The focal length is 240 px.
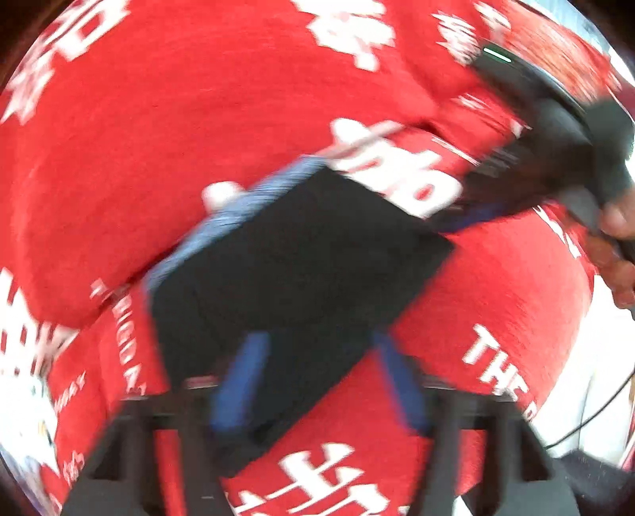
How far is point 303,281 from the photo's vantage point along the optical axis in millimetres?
256

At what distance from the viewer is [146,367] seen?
264mm

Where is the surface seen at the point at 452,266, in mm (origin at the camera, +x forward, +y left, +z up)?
(261, -158, 4)

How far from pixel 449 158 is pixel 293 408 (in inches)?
17.40

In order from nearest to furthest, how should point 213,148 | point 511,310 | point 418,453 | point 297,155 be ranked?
point 418,453
point 511,310
point 213,148
point 297,155

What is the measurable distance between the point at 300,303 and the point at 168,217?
21.4cm

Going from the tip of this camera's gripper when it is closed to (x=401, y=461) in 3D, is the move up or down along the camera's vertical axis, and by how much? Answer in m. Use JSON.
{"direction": "down", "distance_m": 0.156}

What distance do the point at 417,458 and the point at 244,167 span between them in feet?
1.305

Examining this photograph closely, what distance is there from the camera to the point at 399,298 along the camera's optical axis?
23.6 centimetres

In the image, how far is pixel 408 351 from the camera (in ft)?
0.748

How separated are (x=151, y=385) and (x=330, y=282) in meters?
0.282

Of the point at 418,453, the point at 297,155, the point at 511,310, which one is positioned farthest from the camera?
the point at 297,155

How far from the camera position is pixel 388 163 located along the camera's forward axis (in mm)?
363

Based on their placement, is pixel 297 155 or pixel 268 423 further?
pixel 297 155

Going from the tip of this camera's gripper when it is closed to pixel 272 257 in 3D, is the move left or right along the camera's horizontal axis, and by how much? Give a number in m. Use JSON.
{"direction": "left", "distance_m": 0.053}

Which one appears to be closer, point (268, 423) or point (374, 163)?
point (268, 423)

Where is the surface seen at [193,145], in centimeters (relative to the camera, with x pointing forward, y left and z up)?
(24.8, 15.6, 15.5)

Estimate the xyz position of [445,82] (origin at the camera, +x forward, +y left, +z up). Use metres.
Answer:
(0.389, -0.292, 0.437)

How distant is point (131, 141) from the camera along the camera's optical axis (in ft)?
0.653

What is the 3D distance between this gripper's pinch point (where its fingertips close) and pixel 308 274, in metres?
0.132

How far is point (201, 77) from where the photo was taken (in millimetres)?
202

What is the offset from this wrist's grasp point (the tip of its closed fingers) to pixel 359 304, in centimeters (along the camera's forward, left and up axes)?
(10.7, -3.9, 0.1)

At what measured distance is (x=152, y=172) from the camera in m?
0.238

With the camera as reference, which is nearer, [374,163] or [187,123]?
[187,123]

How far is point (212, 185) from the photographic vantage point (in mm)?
288

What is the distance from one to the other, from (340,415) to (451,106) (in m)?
0.664

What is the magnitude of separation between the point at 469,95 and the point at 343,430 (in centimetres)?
79.7
